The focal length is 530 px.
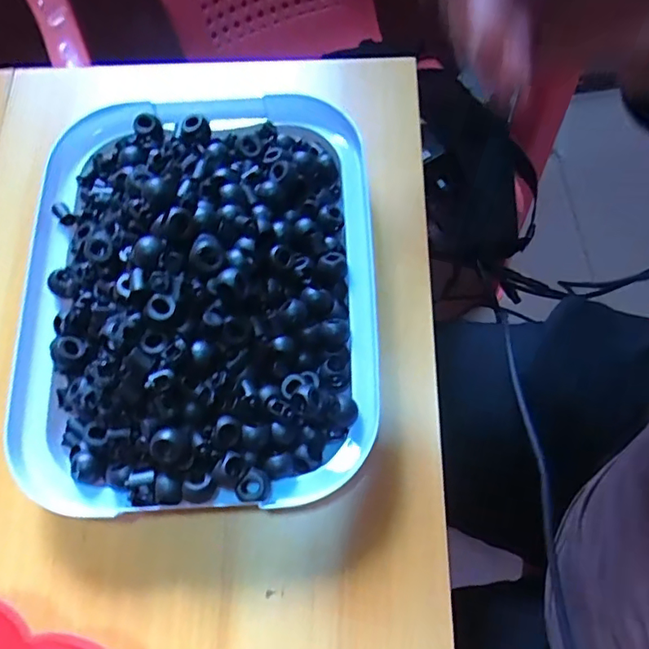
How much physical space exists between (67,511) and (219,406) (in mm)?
95

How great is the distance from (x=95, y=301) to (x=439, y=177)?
1.366ft

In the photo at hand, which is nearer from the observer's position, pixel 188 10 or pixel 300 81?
pixel 300 81

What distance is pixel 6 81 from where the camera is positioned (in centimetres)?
43.1

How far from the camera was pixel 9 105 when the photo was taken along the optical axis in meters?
0.422

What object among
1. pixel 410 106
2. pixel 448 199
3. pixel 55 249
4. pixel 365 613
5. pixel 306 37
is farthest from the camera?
pixel 306 37

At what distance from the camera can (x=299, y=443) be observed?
0.936 feet

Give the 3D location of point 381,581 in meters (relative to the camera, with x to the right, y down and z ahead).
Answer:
(0.031, 0.139, 0.277)

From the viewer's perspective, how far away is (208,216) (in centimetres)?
30.3

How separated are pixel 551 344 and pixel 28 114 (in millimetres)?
404

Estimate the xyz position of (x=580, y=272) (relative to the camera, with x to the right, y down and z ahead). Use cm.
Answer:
(57.8, -11.5, 117.5)

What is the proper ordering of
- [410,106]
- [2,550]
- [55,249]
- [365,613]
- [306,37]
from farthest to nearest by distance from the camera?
[306,37] → [410,106] → [55,249] → [2,550] → [365,613]

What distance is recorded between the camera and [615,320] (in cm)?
36.3

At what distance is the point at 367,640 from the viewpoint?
0.264 m

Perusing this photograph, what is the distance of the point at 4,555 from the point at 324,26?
691 mm

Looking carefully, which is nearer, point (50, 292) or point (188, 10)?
point (50, 292)

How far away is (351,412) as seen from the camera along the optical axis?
0.934 ft

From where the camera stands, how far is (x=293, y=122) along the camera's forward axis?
375 mm

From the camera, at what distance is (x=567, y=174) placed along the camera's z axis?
1025 mm

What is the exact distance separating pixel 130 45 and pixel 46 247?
1.268 feet

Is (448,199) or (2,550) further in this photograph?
(448,199)

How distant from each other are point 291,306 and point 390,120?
0.197 metres

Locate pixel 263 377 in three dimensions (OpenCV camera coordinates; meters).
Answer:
(-0.033, 0.029, 0.293)
